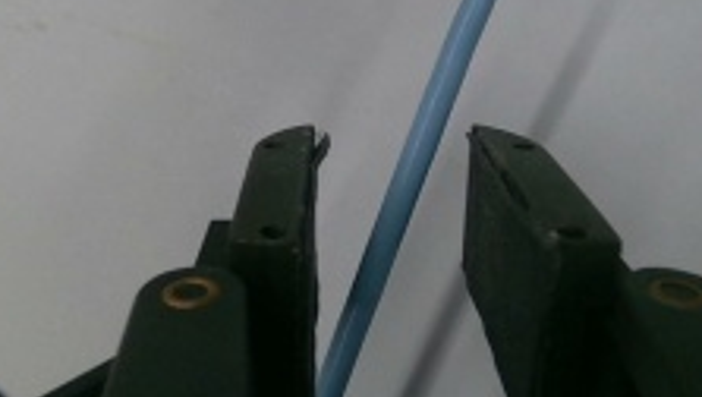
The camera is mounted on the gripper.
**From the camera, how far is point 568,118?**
It's 13.3cm away.

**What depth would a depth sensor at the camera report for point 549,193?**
About 8.1cm from the camera.

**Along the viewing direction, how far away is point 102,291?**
It's roughly 16.2cm from the lens.

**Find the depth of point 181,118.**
Roughly 16.1cm.

